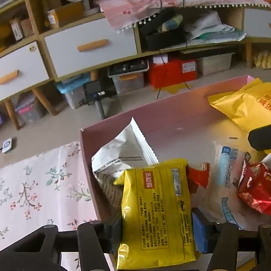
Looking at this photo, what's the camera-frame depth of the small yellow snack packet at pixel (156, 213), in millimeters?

Depth: 125mm.

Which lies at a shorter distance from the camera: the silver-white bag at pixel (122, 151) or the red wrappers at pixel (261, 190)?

That's the red wrappers.

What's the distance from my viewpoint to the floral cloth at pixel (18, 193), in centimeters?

I'd estimate 24.6cm.

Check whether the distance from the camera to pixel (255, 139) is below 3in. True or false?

False

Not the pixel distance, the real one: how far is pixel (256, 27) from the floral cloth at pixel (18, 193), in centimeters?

118.0cm

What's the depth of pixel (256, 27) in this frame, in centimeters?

I'd say 85.8cm.

